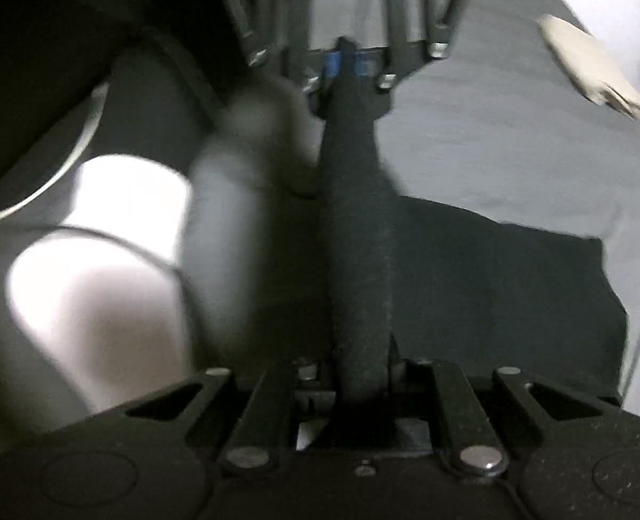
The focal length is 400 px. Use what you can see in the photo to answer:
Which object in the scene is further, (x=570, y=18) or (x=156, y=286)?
(x=570, y=18)

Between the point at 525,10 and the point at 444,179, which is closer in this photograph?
the point at 444,179

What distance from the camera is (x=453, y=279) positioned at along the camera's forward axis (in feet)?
0.80

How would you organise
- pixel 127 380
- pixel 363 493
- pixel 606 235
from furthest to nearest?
pixel 606 235 > pixel 127 380 > pixel 363 493

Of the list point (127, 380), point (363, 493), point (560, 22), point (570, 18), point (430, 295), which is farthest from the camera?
point (570, 18)

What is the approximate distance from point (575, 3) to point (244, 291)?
121.1cm

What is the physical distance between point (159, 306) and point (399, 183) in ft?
0.66

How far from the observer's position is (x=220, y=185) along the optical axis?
25.8 cm

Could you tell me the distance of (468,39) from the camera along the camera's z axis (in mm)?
419

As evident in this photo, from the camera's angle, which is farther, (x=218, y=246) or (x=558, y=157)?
(x=558, y=157)

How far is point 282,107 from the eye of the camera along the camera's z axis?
0.29m

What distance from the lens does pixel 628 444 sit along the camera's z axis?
0.156 feet

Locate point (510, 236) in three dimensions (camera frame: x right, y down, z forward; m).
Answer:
(0.153, -0.019, 0.291)

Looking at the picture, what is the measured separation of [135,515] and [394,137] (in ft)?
1.07

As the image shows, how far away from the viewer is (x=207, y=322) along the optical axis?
226 mm

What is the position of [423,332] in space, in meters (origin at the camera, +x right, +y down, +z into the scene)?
(0.061, 0.043, 0.223)

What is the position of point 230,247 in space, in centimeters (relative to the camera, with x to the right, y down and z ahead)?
(-5.7, -0.8, 24.6)

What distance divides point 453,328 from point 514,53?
1.418 feet

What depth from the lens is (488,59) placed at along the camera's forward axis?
41.2cm

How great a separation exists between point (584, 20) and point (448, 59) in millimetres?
939

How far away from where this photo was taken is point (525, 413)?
0.06 meters

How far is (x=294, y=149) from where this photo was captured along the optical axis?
0.922 ft

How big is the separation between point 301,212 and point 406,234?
7.2cm
